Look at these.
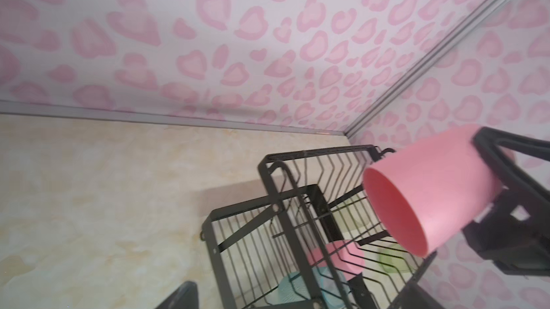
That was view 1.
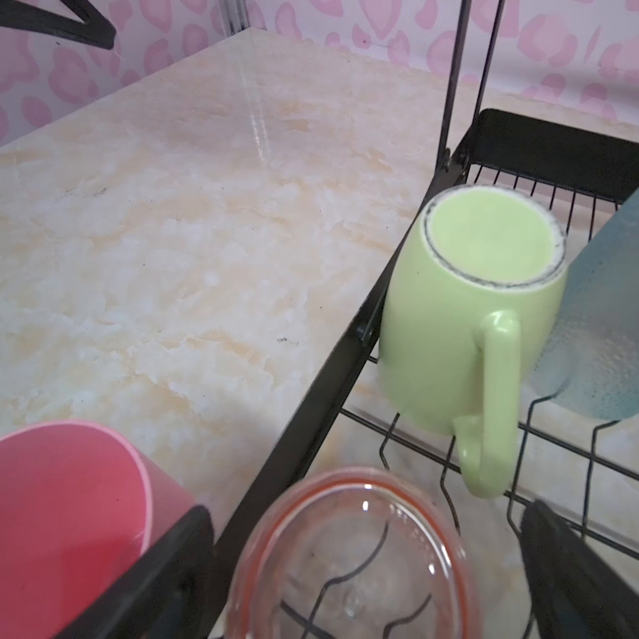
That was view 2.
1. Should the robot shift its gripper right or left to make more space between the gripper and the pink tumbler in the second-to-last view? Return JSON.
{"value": "left"}
